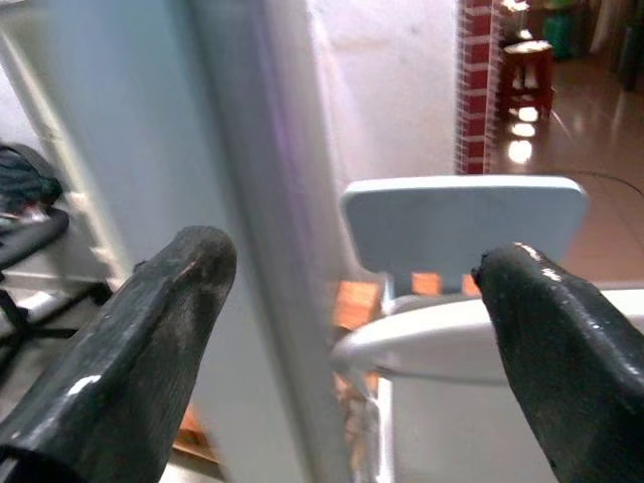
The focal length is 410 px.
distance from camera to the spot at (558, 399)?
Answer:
6.9 centimetres
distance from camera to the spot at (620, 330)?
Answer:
6.3 centimetres
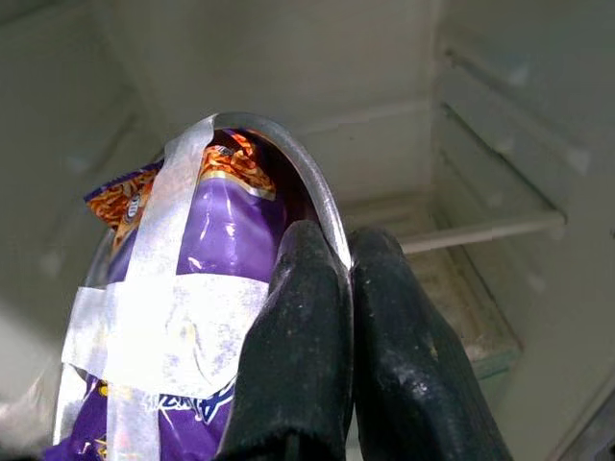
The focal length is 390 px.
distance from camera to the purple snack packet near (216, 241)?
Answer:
12.1 centimetres
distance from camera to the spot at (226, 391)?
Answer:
10.6 centimetres
